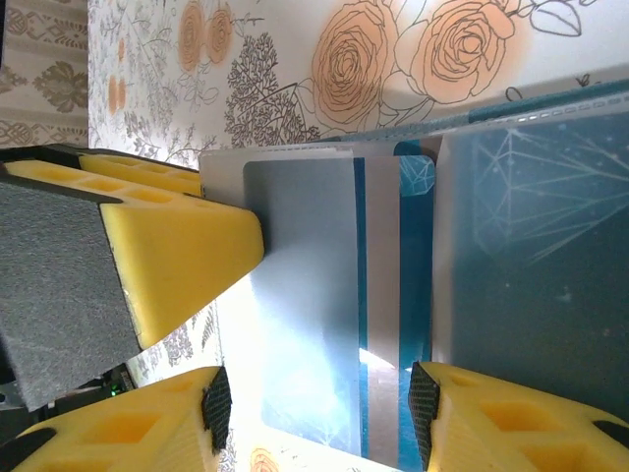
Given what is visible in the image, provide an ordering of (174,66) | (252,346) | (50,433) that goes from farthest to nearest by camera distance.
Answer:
1. (174,66)
2. (252,346)
3. (50,433)

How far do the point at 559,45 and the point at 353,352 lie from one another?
0.088 m

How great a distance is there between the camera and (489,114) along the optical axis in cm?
9.1

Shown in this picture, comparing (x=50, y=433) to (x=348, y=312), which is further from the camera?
(x=348, y=312)

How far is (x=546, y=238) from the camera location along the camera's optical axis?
0.076 m

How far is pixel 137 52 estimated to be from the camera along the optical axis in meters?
0.317

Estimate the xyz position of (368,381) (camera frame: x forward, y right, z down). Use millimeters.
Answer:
(107, 14, 41)

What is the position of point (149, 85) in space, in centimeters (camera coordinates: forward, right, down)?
(29.7, -13.0, -11.7)

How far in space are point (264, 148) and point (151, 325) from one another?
5.4 cm

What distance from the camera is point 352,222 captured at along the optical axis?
3.91 inches

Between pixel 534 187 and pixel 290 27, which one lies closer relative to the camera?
pixel 534 187

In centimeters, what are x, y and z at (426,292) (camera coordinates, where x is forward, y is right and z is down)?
(9.6, 2.7, 1.4)

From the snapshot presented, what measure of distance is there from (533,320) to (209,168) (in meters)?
0.093

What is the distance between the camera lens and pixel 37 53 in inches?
19.92

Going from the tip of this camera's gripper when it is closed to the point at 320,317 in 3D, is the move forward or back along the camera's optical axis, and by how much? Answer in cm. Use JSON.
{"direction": "forward", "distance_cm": 1.7}

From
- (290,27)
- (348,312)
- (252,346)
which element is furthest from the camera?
(290,27)

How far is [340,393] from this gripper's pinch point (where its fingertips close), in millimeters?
22

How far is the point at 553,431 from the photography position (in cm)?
6.1

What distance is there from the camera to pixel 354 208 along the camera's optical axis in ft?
0.322

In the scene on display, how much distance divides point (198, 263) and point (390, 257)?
0.158ft

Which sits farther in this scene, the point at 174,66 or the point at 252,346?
the point at 174,66

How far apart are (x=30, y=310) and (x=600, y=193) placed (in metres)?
0.121

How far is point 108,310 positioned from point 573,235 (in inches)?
3.92

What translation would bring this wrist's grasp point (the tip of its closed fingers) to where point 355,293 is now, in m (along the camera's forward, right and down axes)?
(0.010, 0.009, -0.020)

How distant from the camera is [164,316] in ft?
0.298

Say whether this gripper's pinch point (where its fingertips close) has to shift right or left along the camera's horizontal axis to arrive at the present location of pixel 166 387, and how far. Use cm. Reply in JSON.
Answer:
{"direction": "left", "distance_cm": 3.2}

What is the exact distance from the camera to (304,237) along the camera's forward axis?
107 millimetres
